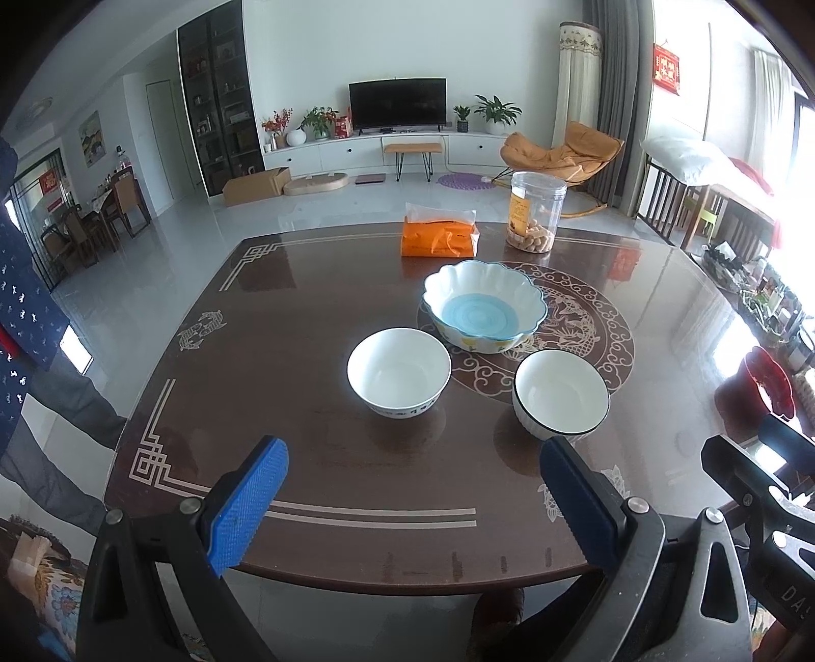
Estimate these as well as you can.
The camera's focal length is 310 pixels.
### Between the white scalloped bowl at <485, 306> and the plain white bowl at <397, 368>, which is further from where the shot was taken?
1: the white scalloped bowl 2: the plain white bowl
1

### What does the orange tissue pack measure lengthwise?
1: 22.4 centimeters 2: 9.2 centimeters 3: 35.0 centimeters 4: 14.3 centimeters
4

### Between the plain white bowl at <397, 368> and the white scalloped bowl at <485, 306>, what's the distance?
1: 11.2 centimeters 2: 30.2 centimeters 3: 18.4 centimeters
3

